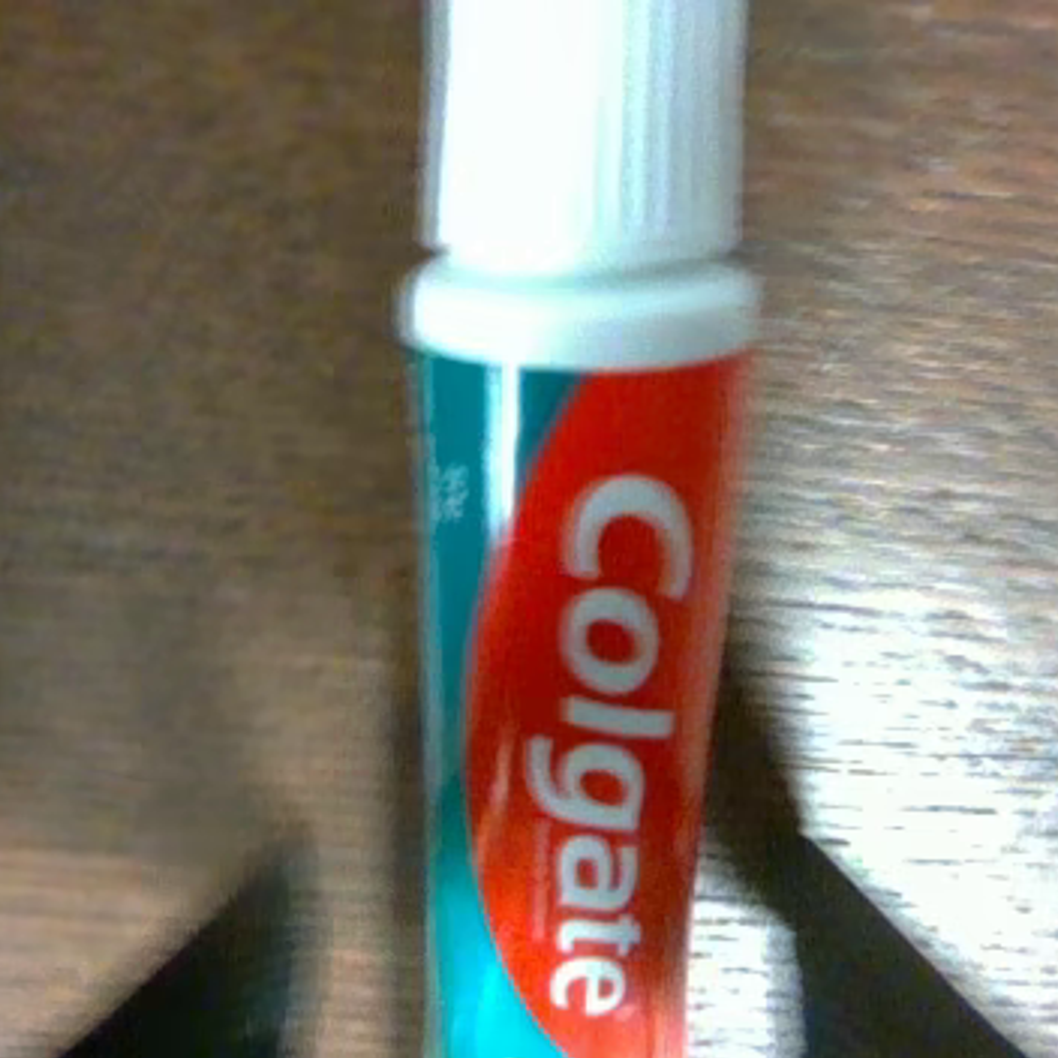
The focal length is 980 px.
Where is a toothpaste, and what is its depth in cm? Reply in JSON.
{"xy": [575, 326], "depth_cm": 5.4}
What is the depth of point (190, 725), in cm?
9.0
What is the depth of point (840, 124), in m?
0.071
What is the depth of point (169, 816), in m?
0.094
